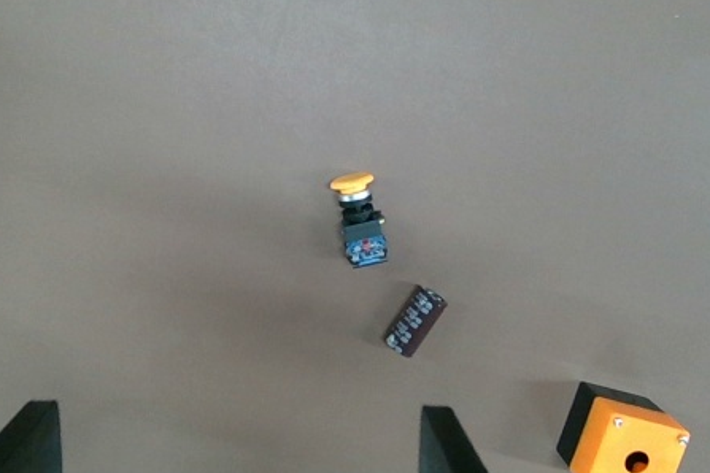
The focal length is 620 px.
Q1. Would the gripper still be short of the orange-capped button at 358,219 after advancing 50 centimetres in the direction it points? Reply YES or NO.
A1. NO.

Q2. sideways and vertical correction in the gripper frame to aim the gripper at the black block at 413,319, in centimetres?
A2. 13.0 centimetres to the right, 9.6 centimetres down.

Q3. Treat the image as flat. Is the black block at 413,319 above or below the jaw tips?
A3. Above.

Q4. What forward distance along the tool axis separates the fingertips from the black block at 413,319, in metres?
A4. 0.384 metres.

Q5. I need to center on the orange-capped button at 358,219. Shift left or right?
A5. Right.

